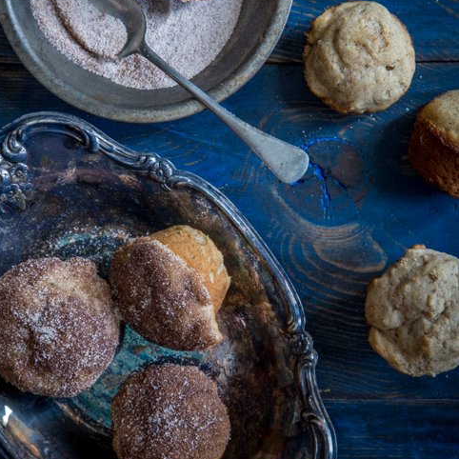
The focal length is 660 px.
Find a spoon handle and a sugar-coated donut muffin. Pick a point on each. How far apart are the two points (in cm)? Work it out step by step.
Spoon handle: at (253, 137), depth ~ 32.4 cm
Sugar-coated donut muffin: at (49, 326), depth ~ 30.6 cm
Offset across the image ~ 13.2 cm
Depth offset = 32.4 - 30.6 = 1.8 cm
Straight-line distance = sqrt(offset across the image**2 + depth offset**2) = sqrt(13.2**2 + 1.8**2) = 13.3 cm
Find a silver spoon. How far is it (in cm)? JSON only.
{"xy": [136, 44], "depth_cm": 32.9}
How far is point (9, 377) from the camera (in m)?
0.311
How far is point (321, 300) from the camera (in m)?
0.358
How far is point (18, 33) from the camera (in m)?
0.315
